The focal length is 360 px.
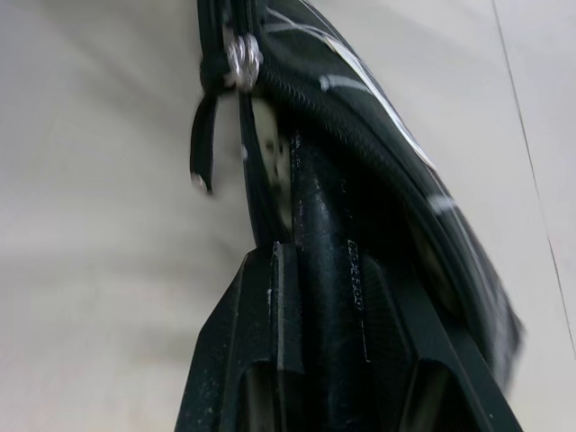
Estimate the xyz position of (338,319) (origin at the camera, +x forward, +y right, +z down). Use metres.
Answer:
(0.070, 0.011, 0.021)

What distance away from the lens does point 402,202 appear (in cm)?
7.5

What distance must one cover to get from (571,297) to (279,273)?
0.27m

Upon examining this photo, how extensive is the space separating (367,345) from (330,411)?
0.01 m

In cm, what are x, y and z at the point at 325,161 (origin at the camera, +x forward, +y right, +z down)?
(8.7, 1.0, -1.3)

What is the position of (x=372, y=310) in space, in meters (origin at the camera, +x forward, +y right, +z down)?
(0.068, 0.017, 0.018)

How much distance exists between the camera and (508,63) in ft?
0.96

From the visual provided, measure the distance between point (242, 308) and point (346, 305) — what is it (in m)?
0.02

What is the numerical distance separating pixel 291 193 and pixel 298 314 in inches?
1.37

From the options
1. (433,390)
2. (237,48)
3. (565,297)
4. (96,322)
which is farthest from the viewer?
(565,297)

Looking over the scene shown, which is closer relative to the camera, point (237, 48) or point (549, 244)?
point (237, 48)

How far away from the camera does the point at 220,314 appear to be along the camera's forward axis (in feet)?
0.22

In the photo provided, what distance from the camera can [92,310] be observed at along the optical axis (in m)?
0.13

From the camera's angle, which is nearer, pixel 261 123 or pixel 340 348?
pixel 340 348

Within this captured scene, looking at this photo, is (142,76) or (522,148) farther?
(522,148)

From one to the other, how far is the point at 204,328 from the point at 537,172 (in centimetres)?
29.9

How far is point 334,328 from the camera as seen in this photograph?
70 millimetres

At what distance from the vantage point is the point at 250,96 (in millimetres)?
92

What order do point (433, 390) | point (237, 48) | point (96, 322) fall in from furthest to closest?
1. point (96, 322)
2. point (237, 48)
3. point (433, 390)

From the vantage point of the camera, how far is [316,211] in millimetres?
81

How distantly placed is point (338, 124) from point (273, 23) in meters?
0.04

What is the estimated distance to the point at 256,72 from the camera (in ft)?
0.28

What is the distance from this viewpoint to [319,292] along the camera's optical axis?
73mm
